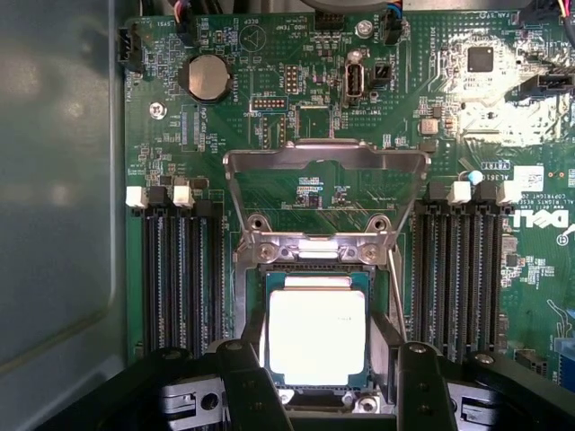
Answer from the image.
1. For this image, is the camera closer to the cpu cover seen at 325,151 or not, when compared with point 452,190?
yep
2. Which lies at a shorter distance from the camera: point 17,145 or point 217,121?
point 17,145
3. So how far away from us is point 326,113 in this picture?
about 159 mm
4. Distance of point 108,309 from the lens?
about 156 mm
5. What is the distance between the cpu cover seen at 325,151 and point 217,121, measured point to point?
about 80 mm
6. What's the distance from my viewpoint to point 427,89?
about 157 mm
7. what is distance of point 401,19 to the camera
about 140 mm
